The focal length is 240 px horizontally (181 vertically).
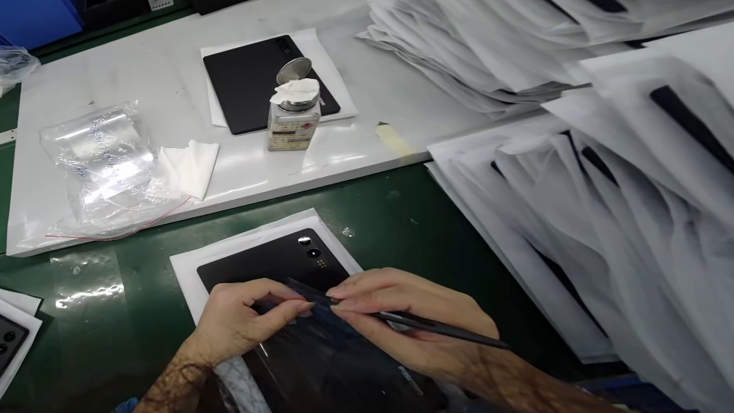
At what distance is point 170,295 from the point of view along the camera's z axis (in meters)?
0.246

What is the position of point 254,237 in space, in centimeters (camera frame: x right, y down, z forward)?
(-11.8, 5.4, 29.0)

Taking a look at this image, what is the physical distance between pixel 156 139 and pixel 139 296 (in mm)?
298

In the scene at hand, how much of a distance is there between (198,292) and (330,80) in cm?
42.9

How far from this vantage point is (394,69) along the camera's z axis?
442 millimetres

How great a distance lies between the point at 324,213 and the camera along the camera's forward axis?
1.168 ft

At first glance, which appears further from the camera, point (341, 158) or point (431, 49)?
point (431, 49)

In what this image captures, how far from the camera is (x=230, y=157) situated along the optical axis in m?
0.302

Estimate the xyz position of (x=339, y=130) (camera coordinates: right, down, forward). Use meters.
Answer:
(-0.028, -0.137, 0.370)

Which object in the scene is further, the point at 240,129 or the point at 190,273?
the point at 240,129

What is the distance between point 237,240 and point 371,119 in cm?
28.1

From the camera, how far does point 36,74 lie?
0.727 ft

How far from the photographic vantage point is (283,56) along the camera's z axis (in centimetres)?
38.4

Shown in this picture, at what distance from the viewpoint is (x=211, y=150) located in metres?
0.288

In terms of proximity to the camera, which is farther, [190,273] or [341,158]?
[341,158]

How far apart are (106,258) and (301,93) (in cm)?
36.0

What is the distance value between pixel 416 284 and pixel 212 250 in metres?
0.195

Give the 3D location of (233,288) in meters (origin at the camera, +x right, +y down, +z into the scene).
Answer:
(-0.104, 0.103, 0.206)

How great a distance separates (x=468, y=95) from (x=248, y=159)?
11.65 inches

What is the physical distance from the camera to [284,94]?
23.0cm

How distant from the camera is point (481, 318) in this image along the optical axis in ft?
0.697
